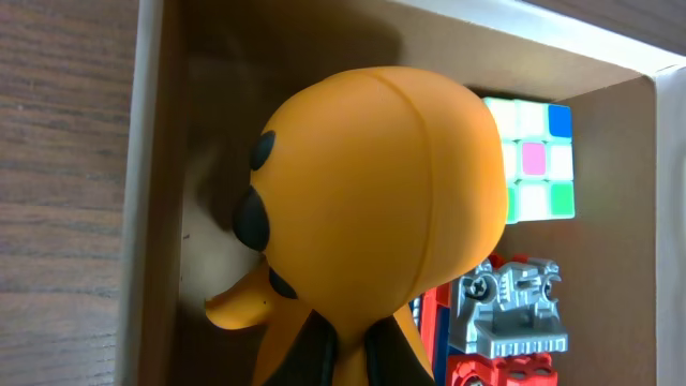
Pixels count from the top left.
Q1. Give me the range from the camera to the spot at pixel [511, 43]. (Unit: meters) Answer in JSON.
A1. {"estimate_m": 0.127}

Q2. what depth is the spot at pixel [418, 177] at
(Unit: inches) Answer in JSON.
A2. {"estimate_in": 2.9}

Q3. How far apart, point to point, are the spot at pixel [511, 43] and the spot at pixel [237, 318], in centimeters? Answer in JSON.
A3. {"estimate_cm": 14.1}

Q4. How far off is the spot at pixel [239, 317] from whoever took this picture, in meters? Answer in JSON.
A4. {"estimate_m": 0.124}

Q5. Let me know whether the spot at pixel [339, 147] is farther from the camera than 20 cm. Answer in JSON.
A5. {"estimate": false}

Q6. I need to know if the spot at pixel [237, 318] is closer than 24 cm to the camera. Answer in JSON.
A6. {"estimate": true}

